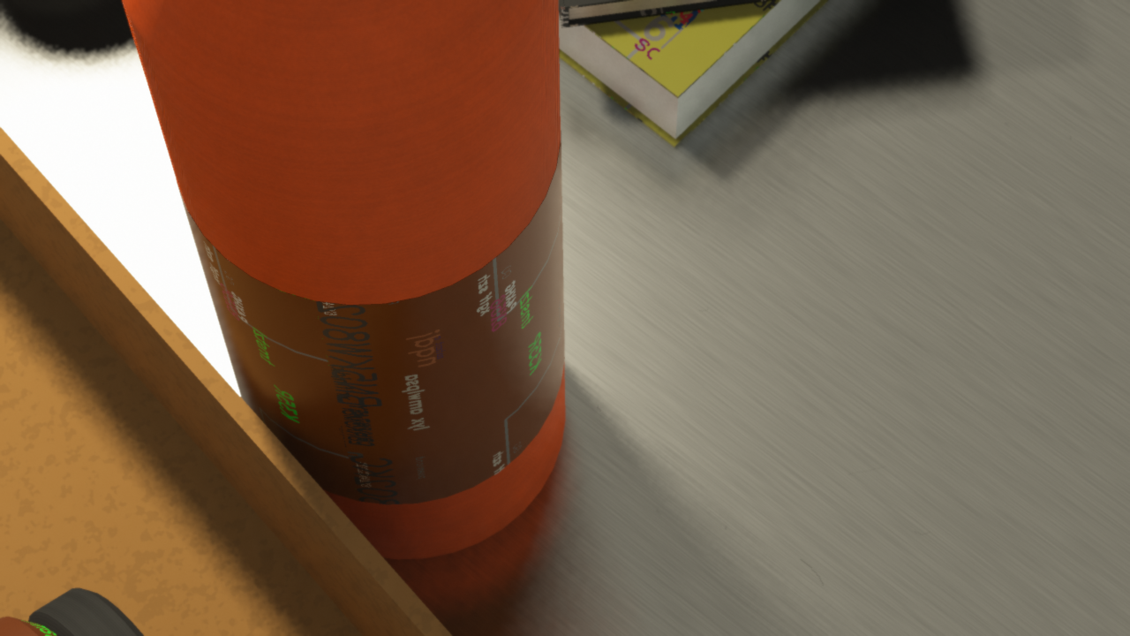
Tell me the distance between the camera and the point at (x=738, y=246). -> Its depth is about 715 mm.
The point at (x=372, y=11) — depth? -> The camera is 452 mm from the point at (x=372, y=11).
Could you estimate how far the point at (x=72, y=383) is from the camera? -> Depth: 693 mm.
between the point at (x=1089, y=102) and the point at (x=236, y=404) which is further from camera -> That would be the point at (x=1089, y=102).
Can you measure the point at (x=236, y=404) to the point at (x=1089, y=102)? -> Just about 284 mm.
